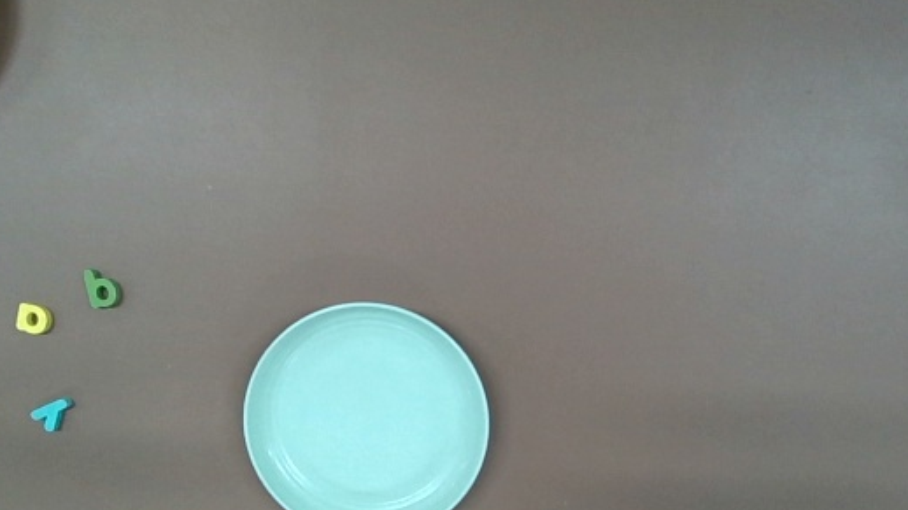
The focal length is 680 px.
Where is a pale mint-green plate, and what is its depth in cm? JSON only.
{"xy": [365, 410], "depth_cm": 56.7}
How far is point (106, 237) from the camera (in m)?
0.559
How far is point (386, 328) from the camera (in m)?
0.551
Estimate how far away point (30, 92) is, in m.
0.542
